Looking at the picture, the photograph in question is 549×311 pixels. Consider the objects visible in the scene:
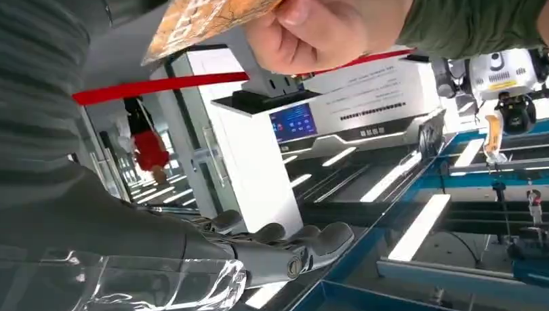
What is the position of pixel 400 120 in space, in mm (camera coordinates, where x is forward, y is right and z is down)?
(5987, 2599, -711)

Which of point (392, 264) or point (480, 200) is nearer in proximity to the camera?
point (392, 264)

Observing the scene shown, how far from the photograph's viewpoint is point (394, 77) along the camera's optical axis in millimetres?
5862

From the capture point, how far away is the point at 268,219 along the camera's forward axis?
3.489m

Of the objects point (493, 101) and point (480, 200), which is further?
point (480, 200)

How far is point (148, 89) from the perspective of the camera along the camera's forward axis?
1.108 metres

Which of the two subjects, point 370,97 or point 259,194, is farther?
point 370,97

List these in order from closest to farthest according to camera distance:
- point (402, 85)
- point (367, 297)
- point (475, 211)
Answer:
point (367, 297) < point (475, 211) < point (402, 85)

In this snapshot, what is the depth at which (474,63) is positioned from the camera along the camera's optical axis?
1.525 meters

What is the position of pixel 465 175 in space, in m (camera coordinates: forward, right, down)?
(3.511, 2.332, 0.239)

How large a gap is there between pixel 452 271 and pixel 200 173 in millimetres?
2800

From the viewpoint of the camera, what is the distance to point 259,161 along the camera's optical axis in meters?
3.467

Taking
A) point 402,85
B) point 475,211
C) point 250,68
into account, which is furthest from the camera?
point 402,85

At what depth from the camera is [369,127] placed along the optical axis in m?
6.517

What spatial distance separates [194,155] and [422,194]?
2.893m

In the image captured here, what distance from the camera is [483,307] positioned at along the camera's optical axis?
6.689ft

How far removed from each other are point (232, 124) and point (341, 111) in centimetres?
413.4

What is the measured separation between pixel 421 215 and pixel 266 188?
5.576ft

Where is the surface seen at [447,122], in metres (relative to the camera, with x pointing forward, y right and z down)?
(4.948, 2.959, -0.557)

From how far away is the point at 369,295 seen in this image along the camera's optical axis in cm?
213.4

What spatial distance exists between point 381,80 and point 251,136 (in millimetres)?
3855

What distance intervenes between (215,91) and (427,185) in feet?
9.424

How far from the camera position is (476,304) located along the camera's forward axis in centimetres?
207.2
